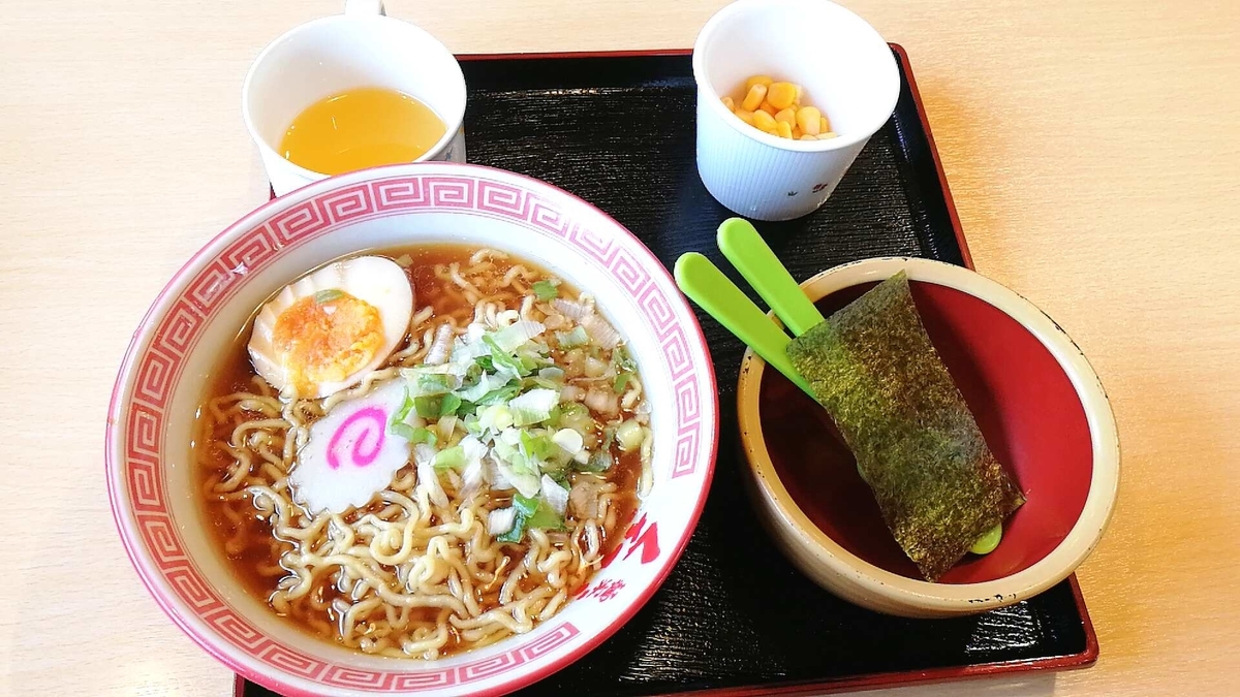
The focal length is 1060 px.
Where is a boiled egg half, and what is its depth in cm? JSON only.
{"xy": [333, 326], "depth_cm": 35.6}
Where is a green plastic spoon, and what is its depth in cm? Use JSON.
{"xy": [789, 306], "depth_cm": 33.6}
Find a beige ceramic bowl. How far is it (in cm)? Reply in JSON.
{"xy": [1010, 414], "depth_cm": 35.3}
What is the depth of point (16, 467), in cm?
35.3
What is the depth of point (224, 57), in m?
0.449
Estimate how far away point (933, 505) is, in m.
0.325
